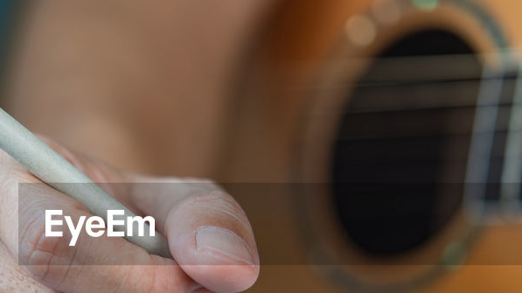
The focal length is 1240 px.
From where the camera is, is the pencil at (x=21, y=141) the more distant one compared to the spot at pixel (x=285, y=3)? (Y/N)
N
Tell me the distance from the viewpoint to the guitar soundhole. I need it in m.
0.511 metres
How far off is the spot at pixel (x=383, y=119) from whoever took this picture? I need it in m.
0.519 metres
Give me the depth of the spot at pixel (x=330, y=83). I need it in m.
0.543 metres
